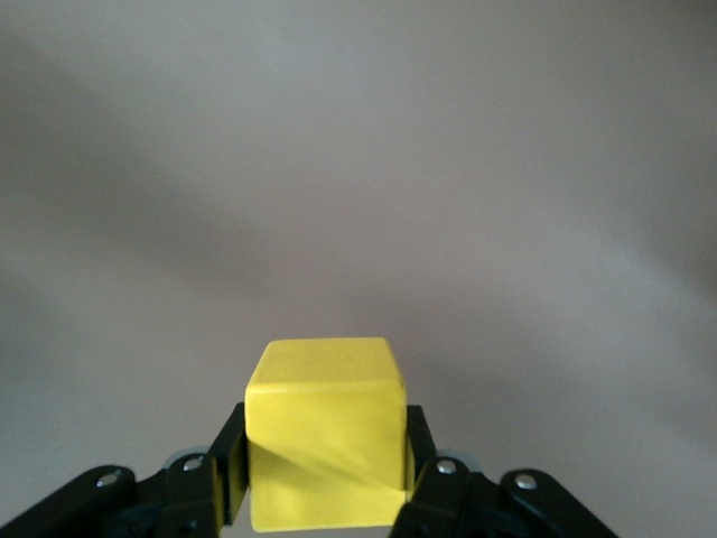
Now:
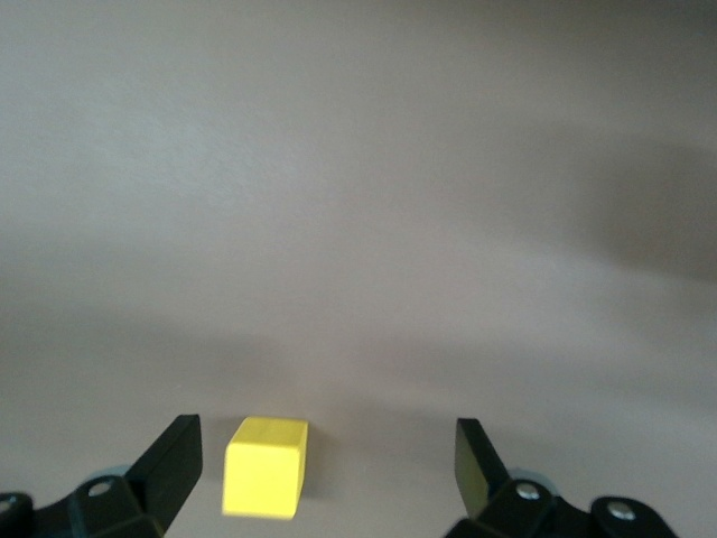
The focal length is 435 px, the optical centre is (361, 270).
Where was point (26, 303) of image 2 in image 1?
[150, 157]
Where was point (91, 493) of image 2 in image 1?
on the gripper
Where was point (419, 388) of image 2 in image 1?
[491, 356]
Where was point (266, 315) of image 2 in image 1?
[374, 244]
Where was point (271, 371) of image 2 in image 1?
[361, 297]
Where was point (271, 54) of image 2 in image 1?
out of view
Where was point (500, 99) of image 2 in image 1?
[690, 105]
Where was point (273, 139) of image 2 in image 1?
[444, 71]
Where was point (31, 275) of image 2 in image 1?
[162, 131]
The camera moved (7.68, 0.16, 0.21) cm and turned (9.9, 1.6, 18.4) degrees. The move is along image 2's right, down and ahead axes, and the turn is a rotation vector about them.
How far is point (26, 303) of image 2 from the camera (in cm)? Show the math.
Same point in image 1: (150, 157)
Lens distortion: small
With the camera's turn undone = (150, 157) rotated by (-9.9, -1.6, -18.4) degrees = (125, 306)
Parallax in x = 125 - 26 = 99 px
Pixels from centre = 125 - 361 = -236 px
Depth = (focal length * move right - pixels from centre * move ahead) / parallax = (435 * 7.68 - (-236) * 0.21) / 99 = (3340.8 - (-49.56)) / 99 = 3390.36 / 99 = 34.2 cm
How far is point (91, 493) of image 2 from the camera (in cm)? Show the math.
Same point in image 1: it moves with the camera, so can't triangulate
Depth by eye ≈ 10.2 cm
